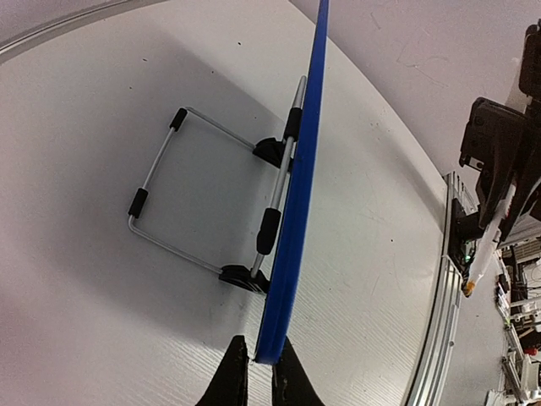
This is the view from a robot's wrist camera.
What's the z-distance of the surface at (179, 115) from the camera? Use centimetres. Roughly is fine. About 30cm.
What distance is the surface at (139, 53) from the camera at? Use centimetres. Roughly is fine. About 31cm.
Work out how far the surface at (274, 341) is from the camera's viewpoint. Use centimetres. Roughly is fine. About 6cm.
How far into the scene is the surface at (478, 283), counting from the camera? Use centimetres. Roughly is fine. About 58cm.
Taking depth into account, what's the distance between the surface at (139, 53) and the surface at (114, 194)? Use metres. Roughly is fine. About 0.19m.
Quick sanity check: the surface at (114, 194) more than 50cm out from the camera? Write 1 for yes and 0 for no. 0
